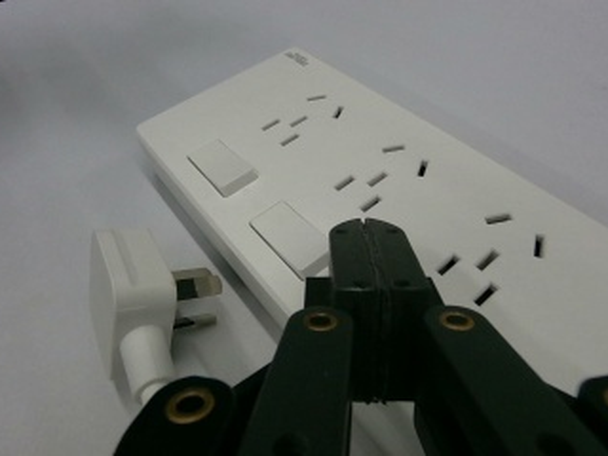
Looking at this photo, is the strip located at 420,181 farther from the camera than the plug located at 130,276? -> Yes
camera to the spot at 498,143 distance pls
[cm] Roughly is fine. Say it as you would aloud. -> Seventeen centimetres
How much distance lies between the spot at 33,348 and the plug located at 130,276, point to point, in cm? Roughly is fine. Say it as you would aloud. -> Six centimetres
Estimate the distance from the camera to the spot at 447,392. [cm] Roughly is fine. Say it as you would aloud. -> Six centimetres
Compute the depth of the spot at 494,261 in camera coordinates. [cm] Roughly is fine. Say it as you would aloud. -> Eleven centimetres
Please compute the straight-line distance between the spot at 335,365 and the strip located at 420,181. [cm] Roughly is fine. Say it as you would aloud. -> Nine centimetres
Find the distance between the spot at 95,92 and the camera. [cm] Roughly is fine. Say it as you would aloud. -> Twenty-four centimetres
Estimate the camera's range to the spot at 335,365. [cm] Roughly is fine. Say it as you would aloud. -> Six centimetres
